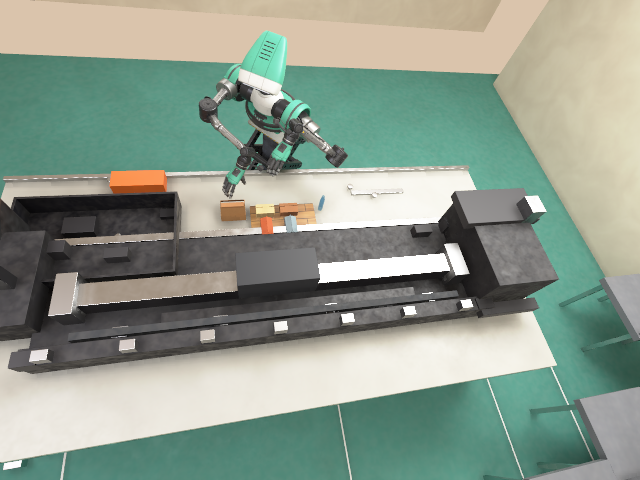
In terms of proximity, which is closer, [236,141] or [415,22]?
[236,141]

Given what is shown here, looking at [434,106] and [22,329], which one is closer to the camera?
[22,329]

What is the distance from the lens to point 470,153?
12.058 feet

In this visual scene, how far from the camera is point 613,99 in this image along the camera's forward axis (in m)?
2.997

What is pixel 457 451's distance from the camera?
227.0 centimetres

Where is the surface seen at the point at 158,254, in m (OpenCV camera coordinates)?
(-0.777, 0.070, 1.710)

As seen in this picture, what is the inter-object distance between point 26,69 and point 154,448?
348.9 cm

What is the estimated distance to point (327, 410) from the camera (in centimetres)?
226.5

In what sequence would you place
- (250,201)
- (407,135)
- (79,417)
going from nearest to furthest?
(79,417)
(250,201)
(407,135)

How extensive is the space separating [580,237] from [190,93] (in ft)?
13.010

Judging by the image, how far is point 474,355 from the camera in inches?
70.09

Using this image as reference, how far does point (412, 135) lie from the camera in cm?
366.7

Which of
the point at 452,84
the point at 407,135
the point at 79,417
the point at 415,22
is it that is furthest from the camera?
the point at 415,22

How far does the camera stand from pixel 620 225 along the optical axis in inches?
118.48

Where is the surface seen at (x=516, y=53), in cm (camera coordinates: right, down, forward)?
(219.3, -208.2, 396.8)

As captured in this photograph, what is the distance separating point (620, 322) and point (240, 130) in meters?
3.678

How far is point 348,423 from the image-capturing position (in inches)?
88.48

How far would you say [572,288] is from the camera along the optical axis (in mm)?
3042

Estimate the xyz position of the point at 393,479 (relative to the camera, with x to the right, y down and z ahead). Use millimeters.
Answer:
(442, 1440, 2137)

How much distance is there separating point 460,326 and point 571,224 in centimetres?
237.5

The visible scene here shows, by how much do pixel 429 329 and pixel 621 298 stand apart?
1652 millimetres

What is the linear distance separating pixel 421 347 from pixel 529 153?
3.083 m
